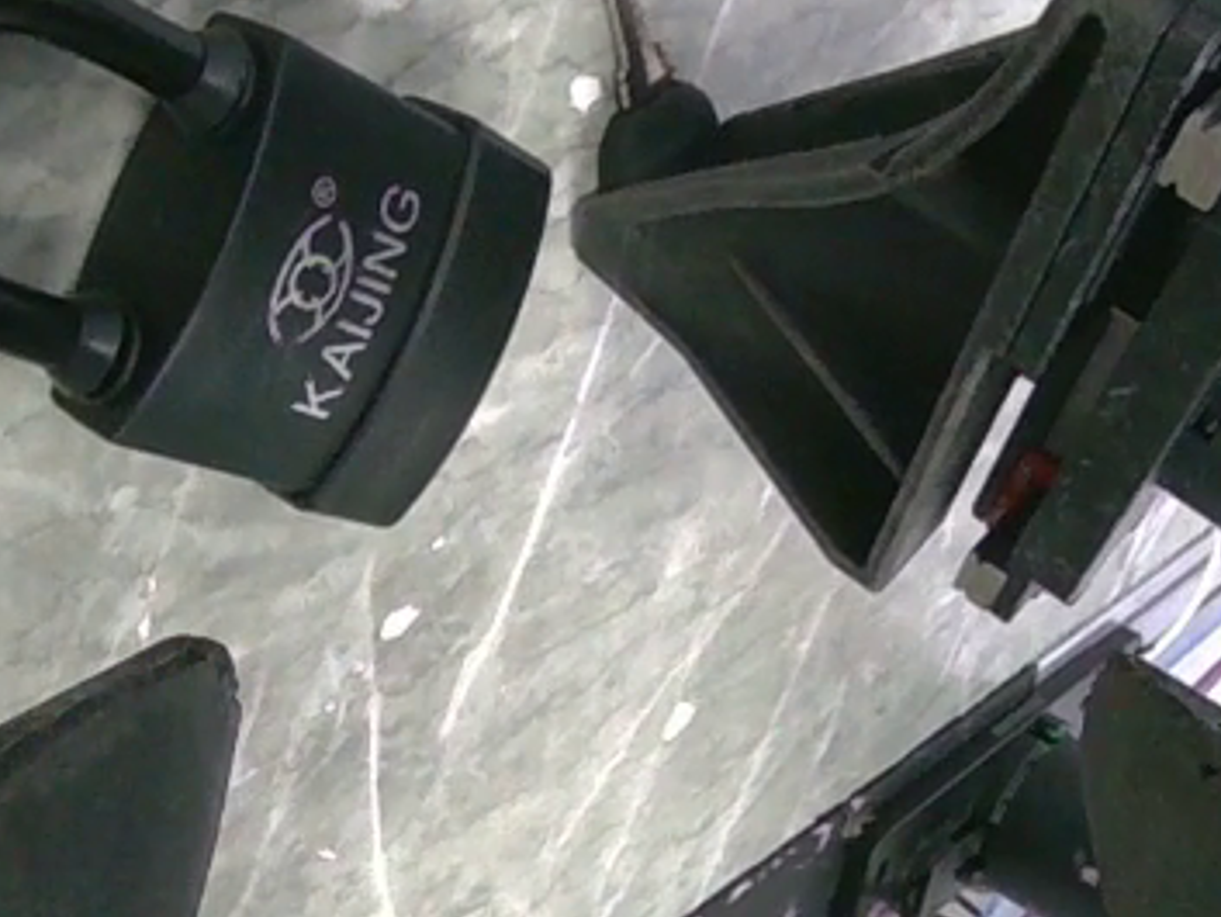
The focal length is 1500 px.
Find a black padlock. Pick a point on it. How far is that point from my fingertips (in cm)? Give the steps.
Where the fingertips would meet: pixel (654, 673), depth ~ 14.9 cm
Black padlock: pixel (274, 330), depth ~ 18.0 cm
Forward = object depth - fingertip depth = 18.0 - 14.9 = 3.1 cm
Right of the fingertips ~ -4.7 cm
Down from the fingertips ~ -3.8 cm
Straight-line distance = sqrt(forward**2 + right**2 + down**2) = sqrt(3.1**2 + (-4.7)**2 + (-3.8)**2) = 6.8 cm
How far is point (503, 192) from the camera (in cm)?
20.1
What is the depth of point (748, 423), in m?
0.234
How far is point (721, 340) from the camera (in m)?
0.238
